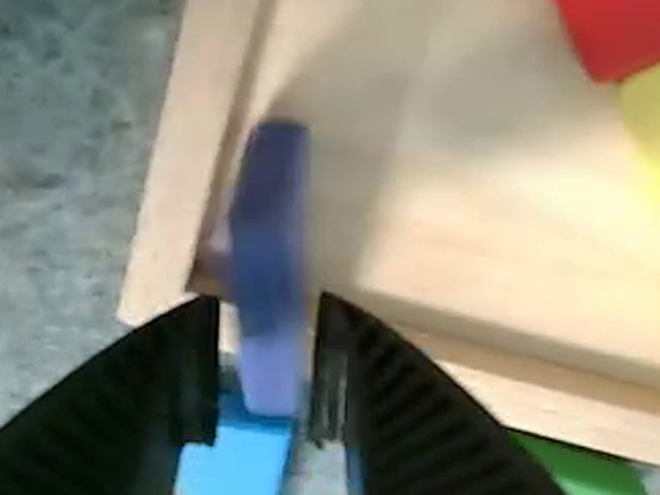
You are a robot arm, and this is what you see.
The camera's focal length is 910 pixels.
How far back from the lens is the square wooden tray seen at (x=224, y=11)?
13 centimetres
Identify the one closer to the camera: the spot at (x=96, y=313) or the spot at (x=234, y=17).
the spot at (x=234, y=17)
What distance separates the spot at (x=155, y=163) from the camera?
14 centimetres
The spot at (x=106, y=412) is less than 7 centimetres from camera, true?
no
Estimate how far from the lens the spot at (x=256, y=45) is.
13 centimetres
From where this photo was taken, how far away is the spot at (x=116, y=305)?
16 centimetres
